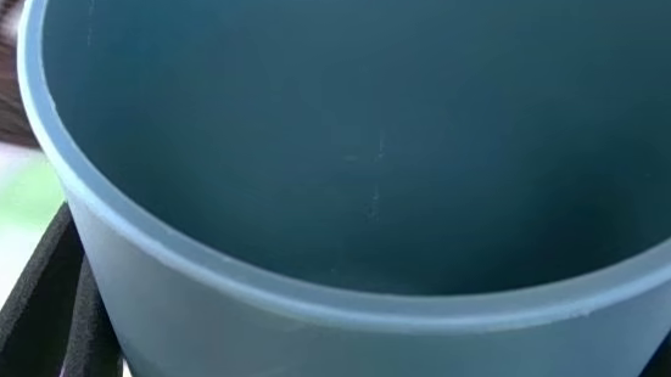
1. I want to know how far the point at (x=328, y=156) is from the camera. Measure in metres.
0.137 metres.
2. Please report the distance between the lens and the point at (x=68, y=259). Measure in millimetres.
101 millimetres.
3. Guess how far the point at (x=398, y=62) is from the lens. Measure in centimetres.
12.4 centimetres.
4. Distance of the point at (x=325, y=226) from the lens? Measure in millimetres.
149 millimetres.
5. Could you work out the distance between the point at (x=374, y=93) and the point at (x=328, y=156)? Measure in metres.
0.015 metres.
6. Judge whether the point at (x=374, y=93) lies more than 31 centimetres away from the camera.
No.
